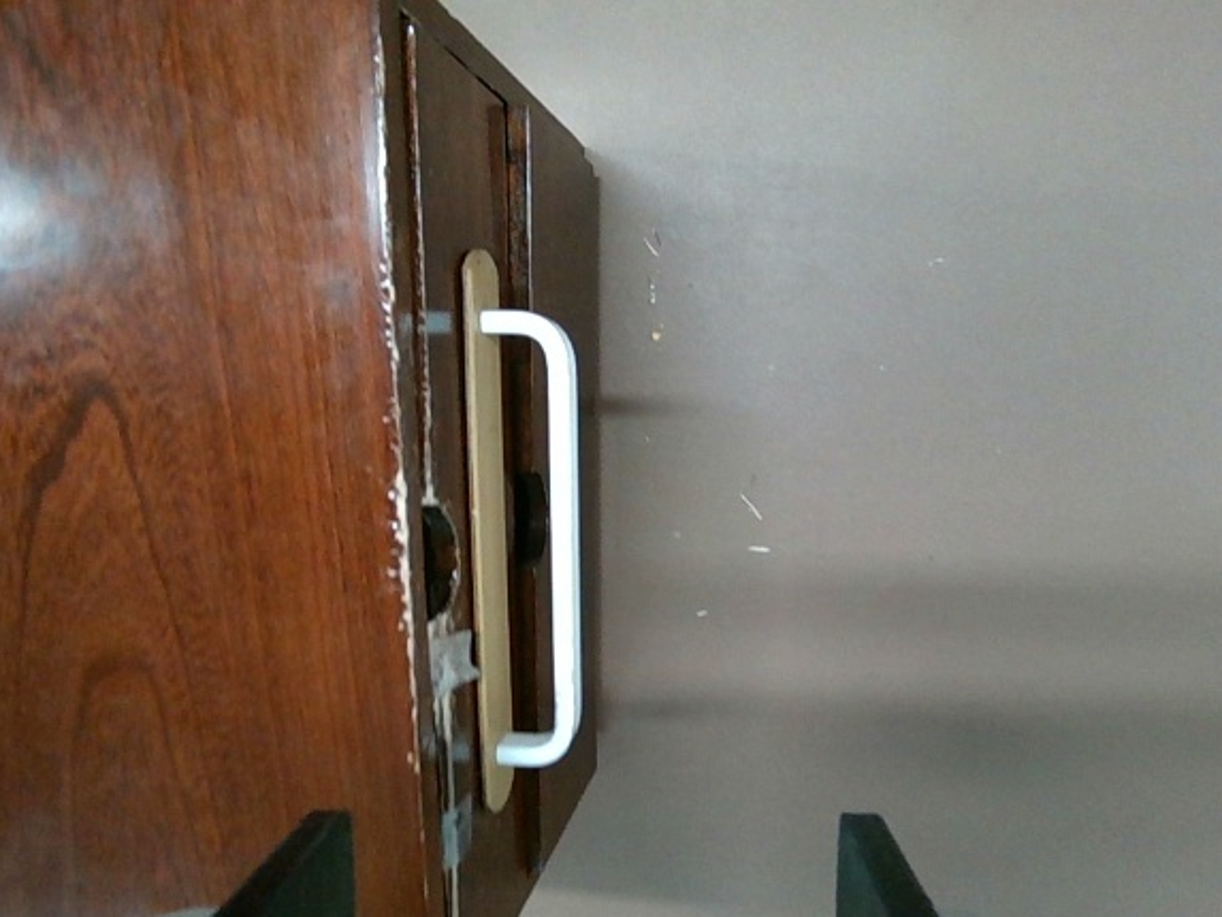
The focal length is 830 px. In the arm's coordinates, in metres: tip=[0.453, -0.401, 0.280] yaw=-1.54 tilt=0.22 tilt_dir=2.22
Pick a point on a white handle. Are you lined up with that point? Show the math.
White handle: pixel (523, 747)
Going straight down, the gripper lands at: (727, 523)
Error right in the picture: about -0.062 m
Error up in the picture: about -0.051 m
Picture right, in the arm's axes = (cos(yaw), sin(yaw)) = (cos(-1.54), sin(-1.54)) = (0.031, -1.000)
Picture up, in the arm's axes = (-sin(yaw), cos(yaw)) = (1.000, 0.031)
Move = error right * picture right + error up * picture up = -0.062 * (0.031, -1.000) + (-0.051) * (1.000, 0.031) = (-0.053, 0.060) m
Goal = tip + move = (0.453, -0.401) + (-0.053, 0.060) = (0.400, -0.341) m
Distance to move = sqrt((-0.053)^2 + 0.060^2) = 0.080 m
Lined up (within 0.02 m)? 0.080 >= 0.02, so no
